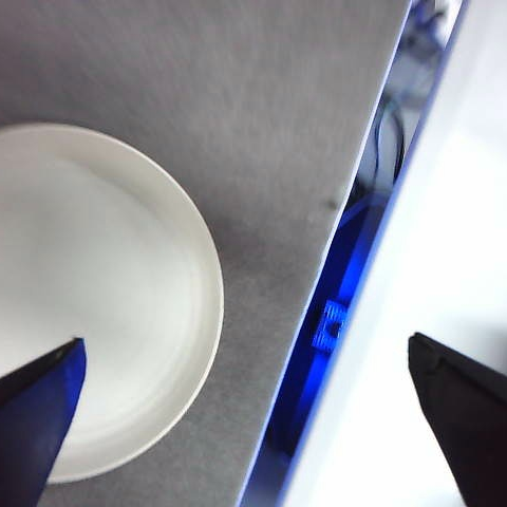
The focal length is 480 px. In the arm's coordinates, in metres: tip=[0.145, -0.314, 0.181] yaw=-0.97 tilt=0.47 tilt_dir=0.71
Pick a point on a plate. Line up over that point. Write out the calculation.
Plate: pixel (49, 235)
Going straight down, the gripper lands at: (266, 332)
Error right in the image ≈ -0.131 m
Error up in the image ≈ 0.060 m
Image right, in the arm's axes = (cos(yaw), sin(yaw)) = (cos(-0.97), sin(-0.97)) = (0.565, -0.825)
Image up, in the arm's axes = (-sin(yaw), cos(yaw)) = (0.825, 0.565)
Move = error right · image right + error up · image up = -0.131 · (0.565, -0.825) + 0.060 · (0.825, 0.565) = (-0.025, 0.142) m
New position = tip + move = (0.145, -0.314) + (-0.025, 0.142) = (0.120, -0.172) m
Distance to move = √((-0.025)² + 0.142²) = 0.144 m
Lined up before moving (within 0.02 m)? 0.144 ≥ 0.02, so no
